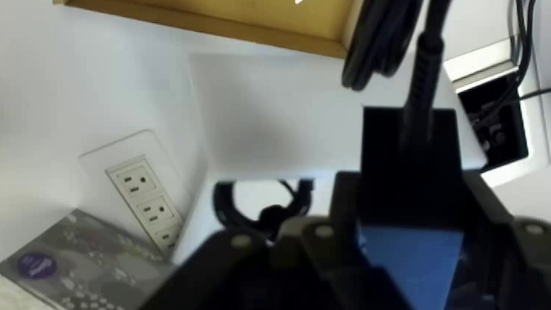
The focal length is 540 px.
Question: Which one's nearer, the spot at x=186, y=140 or the spot at x=453, y=231? Answer in a sentence.
Answer: The nearer one is the spot at x=453, y=231.

Question: Give an estimate of the distance between the spot at x=139, y=16 and the spot at x=304, y=32. Tell me briefly.
Answer: approx 13.4 centimetres

Question: Need to know the nearer one: the spot at x=87, y=55 or the spot at x=442, y=119. Answer in a sentence.
Answer: That's the spot at x=442, y=119.

Question: Tell me how far into the scene the spot at x=139, y=16 sits, measured from the camera. Tell me briefly.
Answer: 43.0 centimetres or so.

Question: how far away is the spot at x=418, y=112 from the camera in this shot
Tell me briefly.
Answer: Around 14.3 centimetres.

